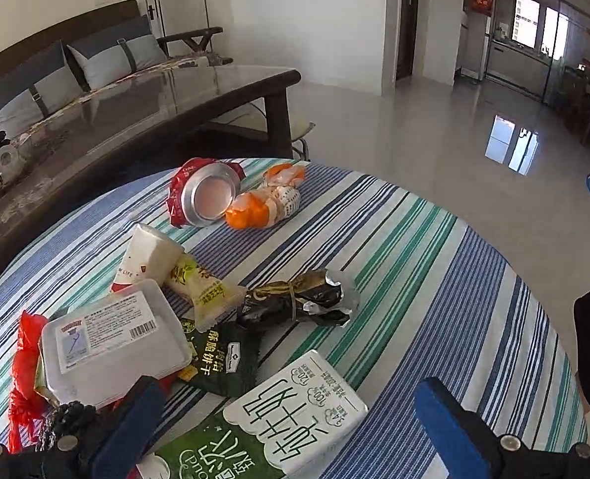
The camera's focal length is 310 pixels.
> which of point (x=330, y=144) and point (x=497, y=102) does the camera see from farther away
I'd go with point (x=497, y=102).
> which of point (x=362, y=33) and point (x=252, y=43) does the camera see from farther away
I'd go with point (x=252, y=43).
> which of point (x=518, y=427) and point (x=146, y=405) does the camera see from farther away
I'd go with point (x=518, y=427).
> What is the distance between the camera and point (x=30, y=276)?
The depth is 0.8 ft.
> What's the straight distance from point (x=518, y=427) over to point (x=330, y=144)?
My estimate is 4.6 ft.
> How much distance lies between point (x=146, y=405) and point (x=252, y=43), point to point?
They're about 9.7 ft apart.
